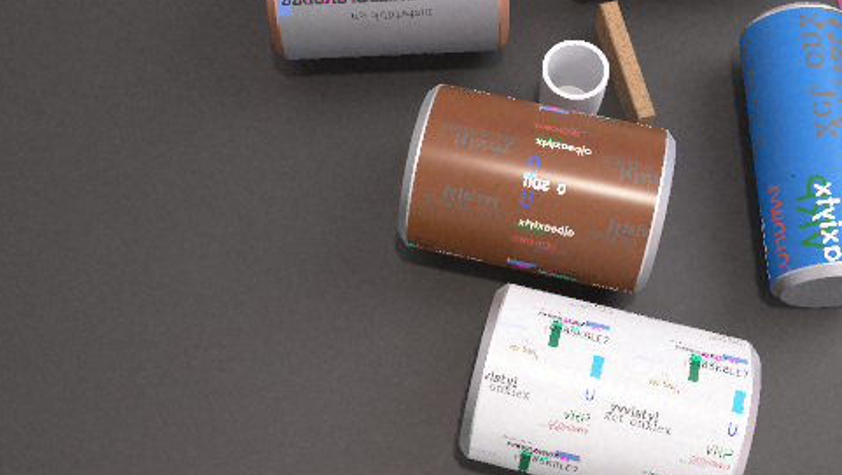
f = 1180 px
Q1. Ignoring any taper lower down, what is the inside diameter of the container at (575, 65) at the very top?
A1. 0.03 metres

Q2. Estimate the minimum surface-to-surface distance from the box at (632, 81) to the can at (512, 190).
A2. 0.02 metres

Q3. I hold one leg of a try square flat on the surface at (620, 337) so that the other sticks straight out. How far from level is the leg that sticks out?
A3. 61°

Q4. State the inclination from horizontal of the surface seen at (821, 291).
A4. 90°

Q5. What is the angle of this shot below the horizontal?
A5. 69°

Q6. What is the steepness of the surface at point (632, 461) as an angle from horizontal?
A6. 49°

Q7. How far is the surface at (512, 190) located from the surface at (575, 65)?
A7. 0.10 metres

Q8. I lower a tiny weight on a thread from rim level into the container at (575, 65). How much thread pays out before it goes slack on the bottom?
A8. 0.04 metres

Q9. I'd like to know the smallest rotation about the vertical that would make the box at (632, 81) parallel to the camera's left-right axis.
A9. 77°

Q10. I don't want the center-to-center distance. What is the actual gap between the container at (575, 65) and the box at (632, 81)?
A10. 0.01 metres

